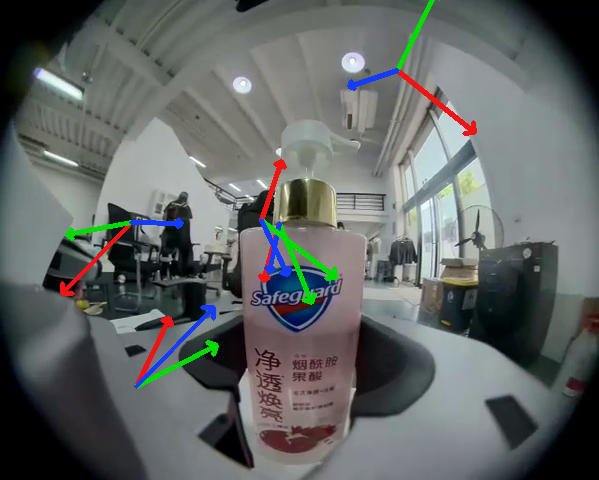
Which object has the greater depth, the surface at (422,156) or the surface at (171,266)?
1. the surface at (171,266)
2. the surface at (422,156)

2

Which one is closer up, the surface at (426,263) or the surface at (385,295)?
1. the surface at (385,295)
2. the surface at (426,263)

1

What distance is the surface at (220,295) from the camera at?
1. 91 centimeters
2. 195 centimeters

2

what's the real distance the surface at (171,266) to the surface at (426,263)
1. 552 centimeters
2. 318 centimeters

1

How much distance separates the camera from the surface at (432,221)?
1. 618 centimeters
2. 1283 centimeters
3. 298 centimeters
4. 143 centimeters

3

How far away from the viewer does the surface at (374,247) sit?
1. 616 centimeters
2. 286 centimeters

1

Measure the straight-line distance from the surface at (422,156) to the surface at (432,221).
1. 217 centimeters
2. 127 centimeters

1

